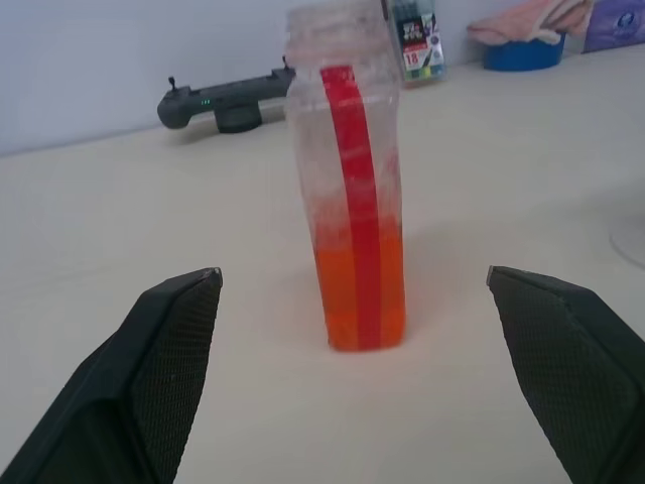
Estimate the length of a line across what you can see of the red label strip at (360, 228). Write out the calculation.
Actual span ≈ 13.5 cm
Endpoints: (339, 67), (377, 347)
Span in the image = √((377 − 339)² + (347 − 67)²) = 283 px
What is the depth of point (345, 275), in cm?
18.7
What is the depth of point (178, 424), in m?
0.07
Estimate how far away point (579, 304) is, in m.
0.07
